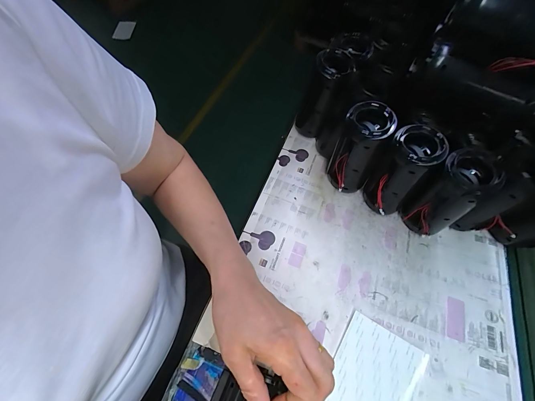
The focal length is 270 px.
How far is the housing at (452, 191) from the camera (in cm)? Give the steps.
Opposite edges: (406, 226), (493, 155)
Actual size ≈ 15.4 cm
Apparent size = sqrt((493 - 406)^2 + (226 - 155)^2) = 112 px
Depth = focal length * actual size / apparent size = 270 * 15.4 / 112 = 37.1 cm
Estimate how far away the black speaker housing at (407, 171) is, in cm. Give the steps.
Opposite edges: (438, 130), (366, 204)
Actual size ≈ 14.7 cm
Apparent size = sqrt((438 - 366)^2 + (204 - 130)^2) = 103 px
Depth = focal length * actual size / apparent size = 270 * 14.7 / 103 = 38.5 cm
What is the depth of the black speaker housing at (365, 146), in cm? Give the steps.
Opposite edges: (382, 102), (333, 186)
Actual size ≈ 14.4 cm
Apparent size = sqrt((382 - 333)^2 + (186 - 102)^2) = 97 px
Depth = focal length * actual size / apparent size = 270 * 14.4 / 97 = 40.1 cm
